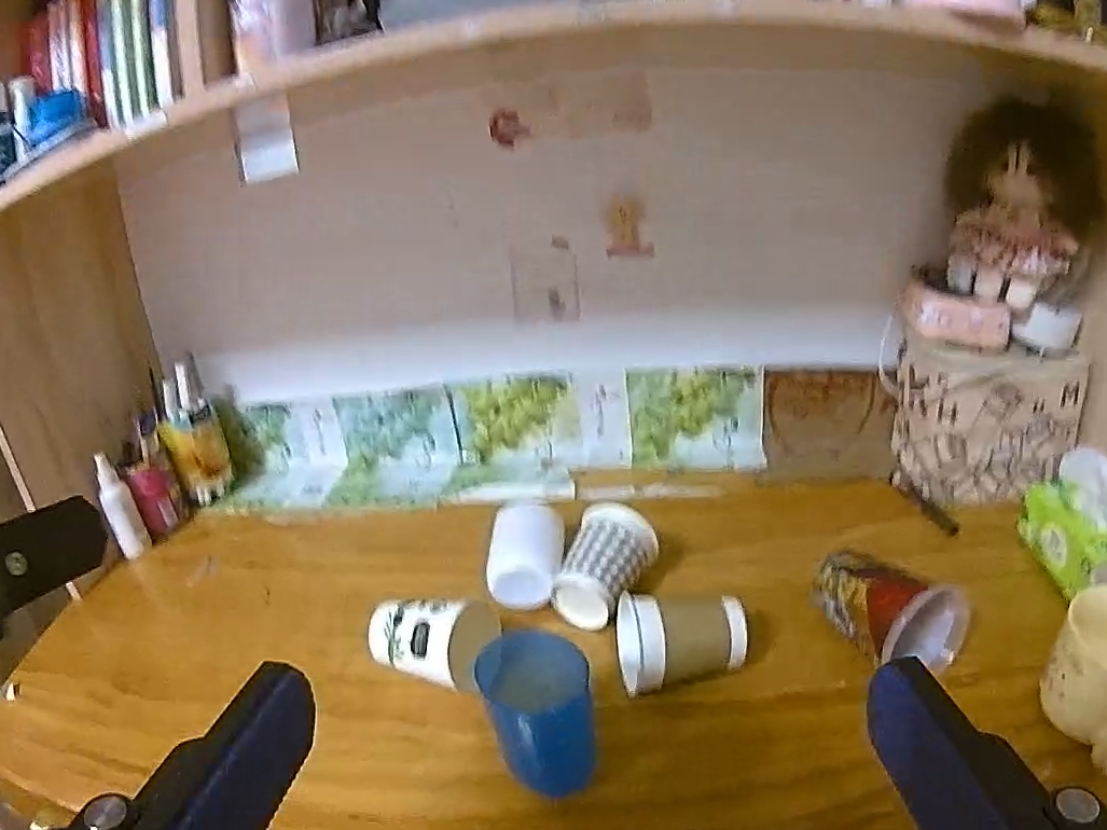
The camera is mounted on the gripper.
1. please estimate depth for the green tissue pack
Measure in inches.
18.3
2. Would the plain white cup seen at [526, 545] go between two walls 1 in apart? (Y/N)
N
